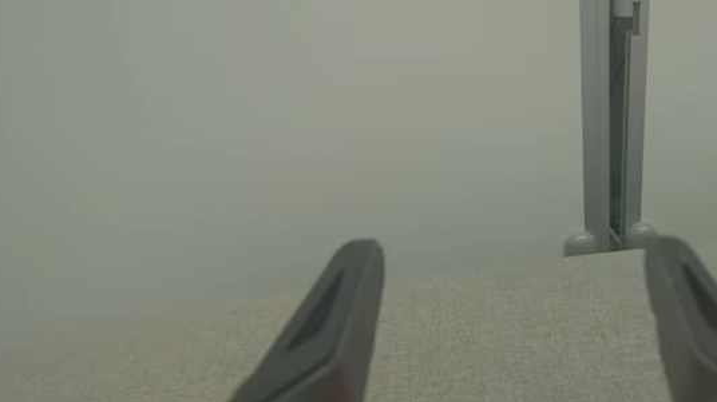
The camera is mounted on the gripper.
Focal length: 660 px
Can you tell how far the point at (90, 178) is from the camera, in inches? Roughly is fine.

Roughly 32 inches.

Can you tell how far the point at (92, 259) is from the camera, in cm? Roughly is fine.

Roughly 85 centimeters.

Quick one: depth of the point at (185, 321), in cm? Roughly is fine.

Roughly 50 centimeters.

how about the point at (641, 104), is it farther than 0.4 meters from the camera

Yes.

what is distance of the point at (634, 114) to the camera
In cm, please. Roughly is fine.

Roughly 69 centimeters.

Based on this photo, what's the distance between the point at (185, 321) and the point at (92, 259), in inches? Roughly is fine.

Roughly 16 inches.

